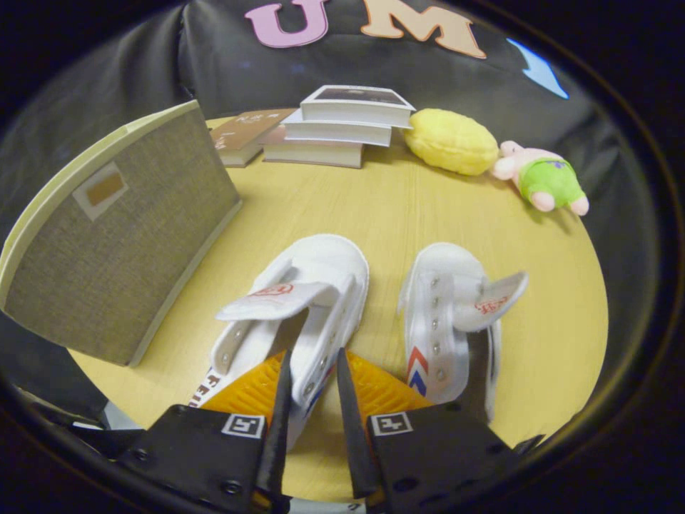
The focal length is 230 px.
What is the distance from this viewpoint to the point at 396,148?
0.389 metres

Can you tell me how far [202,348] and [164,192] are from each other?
0.559 ft

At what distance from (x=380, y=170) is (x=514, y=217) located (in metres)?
0.228

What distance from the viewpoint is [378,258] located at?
237 mm

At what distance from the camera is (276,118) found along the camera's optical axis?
41.3 cm

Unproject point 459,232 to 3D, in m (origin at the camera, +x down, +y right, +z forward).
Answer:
(-0.036, 0.145, 0.262)

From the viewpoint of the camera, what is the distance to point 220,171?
0.226 metres

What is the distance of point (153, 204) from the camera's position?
0.150 meters

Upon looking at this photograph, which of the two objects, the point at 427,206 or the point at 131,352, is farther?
the point at 427,206

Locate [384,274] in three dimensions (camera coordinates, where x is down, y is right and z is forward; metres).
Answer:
(0.019, 0.042, 0.226)

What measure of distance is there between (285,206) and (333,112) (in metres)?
0.180

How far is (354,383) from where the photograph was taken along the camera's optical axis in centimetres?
10.1

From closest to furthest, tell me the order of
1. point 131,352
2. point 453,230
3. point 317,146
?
point 131,352, point 453,230, point 317,146

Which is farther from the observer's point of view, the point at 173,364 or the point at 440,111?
the point at 440,111

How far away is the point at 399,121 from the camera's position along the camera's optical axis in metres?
0.287

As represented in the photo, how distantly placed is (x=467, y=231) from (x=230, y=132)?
46.6 centimetres

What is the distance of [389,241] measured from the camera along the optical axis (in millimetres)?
250

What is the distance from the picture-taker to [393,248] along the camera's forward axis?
0.803ft

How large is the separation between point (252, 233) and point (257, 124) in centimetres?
32.2

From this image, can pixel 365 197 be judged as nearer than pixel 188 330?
No

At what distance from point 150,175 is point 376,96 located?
37.8cm

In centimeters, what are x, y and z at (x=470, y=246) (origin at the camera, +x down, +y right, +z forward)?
(-1.5, 15.2, 24.8)

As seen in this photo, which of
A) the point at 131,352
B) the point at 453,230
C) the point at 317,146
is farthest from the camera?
the point at 317,146
